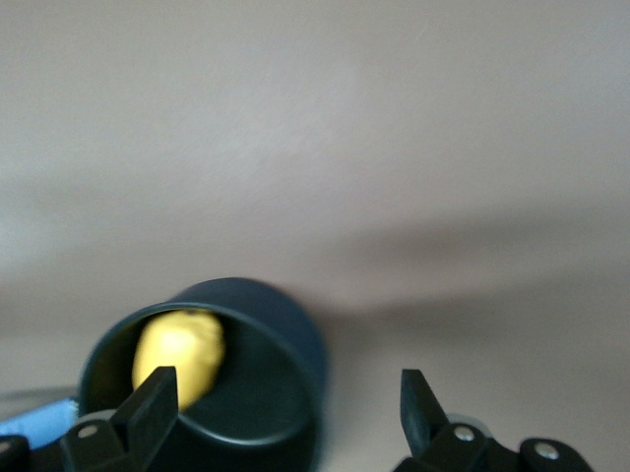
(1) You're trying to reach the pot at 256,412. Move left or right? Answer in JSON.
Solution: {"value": "left"}
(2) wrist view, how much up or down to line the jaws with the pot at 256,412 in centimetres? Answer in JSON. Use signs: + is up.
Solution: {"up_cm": -10.9}
